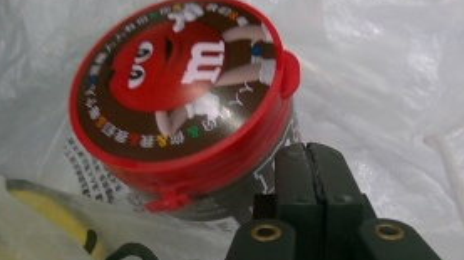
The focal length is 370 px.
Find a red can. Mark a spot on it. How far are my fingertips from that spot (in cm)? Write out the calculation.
Where the fingertips would meet: at (312, 185), depth: about 11.2 cm
Red can: at (186, 81), depth: about 9.8 cm
Ahead = object depth - fingertip depth = 9.8 - 11.2 = -1.4 cm
Right of the fingertips: about -3.5 cm
Down from the fingertips: about -2.9 cm
Straight-line distance = sqrt(ahead^2 + right^2 + down^2) = sqrt((-1.4)^2 + (-3.5)^2 + (-2.9)^2) = 4.8 cm
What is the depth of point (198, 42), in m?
0.104
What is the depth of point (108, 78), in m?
0.104
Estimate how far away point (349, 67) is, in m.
0.188
